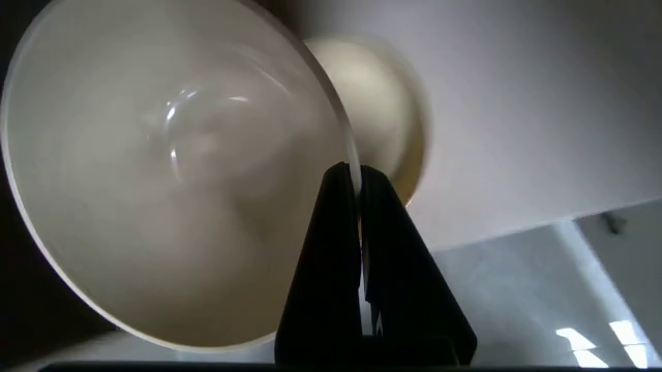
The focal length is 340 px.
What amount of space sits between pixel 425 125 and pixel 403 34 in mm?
64

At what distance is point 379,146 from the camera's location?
0.749ft

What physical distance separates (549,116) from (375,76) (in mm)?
107

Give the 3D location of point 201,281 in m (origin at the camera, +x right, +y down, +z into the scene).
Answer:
(-0.067, 0.050, 0.176)

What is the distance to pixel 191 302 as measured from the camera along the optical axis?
168 mm

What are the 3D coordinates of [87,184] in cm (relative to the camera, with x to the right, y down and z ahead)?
(-11.9, -0.1, 16.7)

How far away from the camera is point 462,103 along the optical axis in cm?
21.7

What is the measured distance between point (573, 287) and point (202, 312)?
57.2 centimetres

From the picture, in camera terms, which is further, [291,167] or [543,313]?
[543,313]

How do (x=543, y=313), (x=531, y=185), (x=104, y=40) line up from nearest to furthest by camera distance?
(x=104, y=40) → (x=531, y=185) → (x=543, y=313)

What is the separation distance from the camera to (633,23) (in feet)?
0.631

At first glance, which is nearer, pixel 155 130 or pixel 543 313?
pixel 155 130

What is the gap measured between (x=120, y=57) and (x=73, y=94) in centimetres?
2.7

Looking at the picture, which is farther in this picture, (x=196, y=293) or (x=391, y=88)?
(x=391, y=88)

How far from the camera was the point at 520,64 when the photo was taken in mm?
208

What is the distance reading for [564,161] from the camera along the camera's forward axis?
19.6cm

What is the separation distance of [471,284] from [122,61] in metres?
0.576

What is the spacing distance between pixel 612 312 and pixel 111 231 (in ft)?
2.119

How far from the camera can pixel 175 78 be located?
17.2cm

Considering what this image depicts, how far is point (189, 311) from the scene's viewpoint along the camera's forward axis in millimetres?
164

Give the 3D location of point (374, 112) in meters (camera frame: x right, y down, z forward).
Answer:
(0.030, -0.049, 0.229)

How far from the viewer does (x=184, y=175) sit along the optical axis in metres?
0.190

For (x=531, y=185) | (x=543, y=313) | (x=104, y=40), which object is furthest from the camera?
(x=543, y=313)
